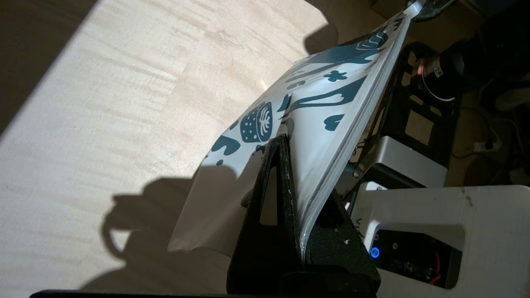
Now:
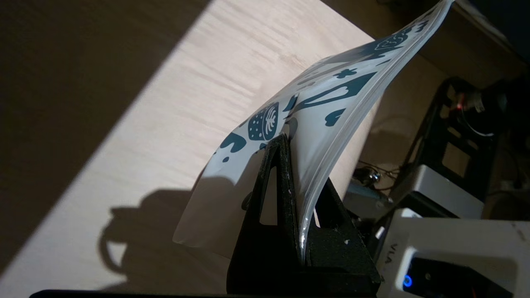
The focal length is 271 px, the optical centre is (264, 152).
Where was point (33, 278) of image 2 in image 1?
out of view
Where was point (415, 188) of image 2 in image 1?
[379, 160]
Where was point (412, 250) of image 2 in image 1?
[375, 223]
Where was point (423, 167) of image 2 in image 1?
[386, 138]
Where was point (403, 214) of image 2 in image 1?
[367, 188]
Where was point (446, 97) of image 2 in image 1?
[407, 63]
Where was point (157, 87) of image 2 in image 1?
[58, 79]
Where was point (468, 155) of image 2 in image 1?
[432, 121]
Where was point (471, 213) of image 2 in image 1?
[434, 180]
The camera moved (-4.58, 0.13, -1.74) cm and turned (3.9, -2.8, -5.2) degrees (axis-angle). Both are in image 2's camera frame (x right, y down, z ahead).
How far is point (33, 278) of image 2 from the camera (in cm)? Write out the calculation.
Match in image 1: out of view, so can't triangulate
Estimated depth ≈ 17.4 cm
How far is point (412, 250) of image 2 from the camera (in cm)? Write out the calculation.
Match in image 1: (375, 223)
Lens distortion: small
Without the rotation = (375, 223) rotated by (-3.9, 2.8, 5.2) degrees = (385, 256)
Disparity in x = 385 - 412 = -27 px
Pixels from centre = 385 - 264 = 121 px
Depth = (focal length * move right - pixels from centre * move ahead) / disparity = (271 * (-4.58) - 121 * (-1.74)) / (-27) = (-1241.18 - (-210.54)) / (-27) = -1030.64 / (-27) = 38.2 cm
